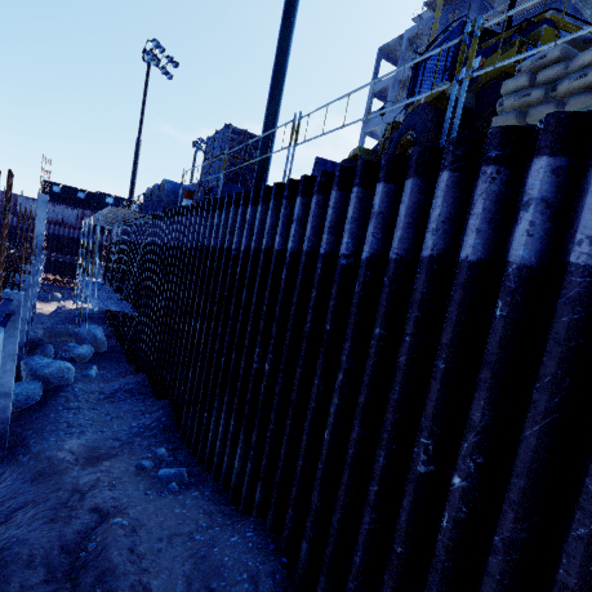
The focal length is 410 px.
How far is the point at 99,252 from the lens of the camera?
168 feet

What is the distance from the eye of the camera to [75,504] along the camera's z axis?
23.7 ft

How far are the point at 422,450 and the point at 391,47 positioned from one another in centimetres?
5067

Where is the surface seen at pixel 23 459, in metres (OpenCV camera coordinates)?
(-6.28, 3.80, 9.17)

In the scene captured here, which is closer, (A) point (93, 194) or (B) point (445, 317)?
(B) point (445, 317)

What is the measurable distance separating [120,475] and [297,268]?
225 inches

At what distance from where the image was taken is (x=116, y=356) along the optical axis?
18782mm

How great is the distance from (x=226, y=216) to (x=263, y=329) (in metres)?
3.69

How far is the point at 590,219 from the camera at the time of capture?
124 inches

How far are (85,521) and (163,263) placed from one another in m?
9.46

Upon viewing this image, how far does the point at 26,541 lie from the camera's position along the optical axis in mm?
6373

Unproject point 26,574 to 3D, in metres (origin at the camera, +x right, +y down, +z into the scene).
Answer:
(-3.99, 4.13, 5.70)

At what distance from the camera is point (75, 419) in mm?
11392

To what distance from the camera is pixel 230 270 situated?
360 inches

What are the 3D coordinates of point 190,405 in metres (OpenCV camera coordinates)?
(-2.75, 2.88, 10.47)

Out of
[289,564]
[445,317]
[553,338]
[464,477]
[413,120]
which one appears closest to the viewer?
[553,338]

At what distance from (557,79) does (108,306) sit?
55.2 feet

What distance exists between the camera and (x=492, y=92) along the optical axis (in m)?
6.83

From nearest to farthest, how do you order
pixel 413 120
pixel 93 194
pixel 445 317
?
pixel 445 317
pixel 413 120
pixel 93 194

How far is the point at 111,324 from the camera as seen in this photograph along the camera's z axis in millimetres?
23854

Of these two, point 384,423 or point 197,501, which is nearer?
point 384,423

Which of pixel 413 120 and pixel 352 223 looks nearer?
pixel 352 223

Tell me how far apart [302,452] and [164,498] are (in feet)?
11.3
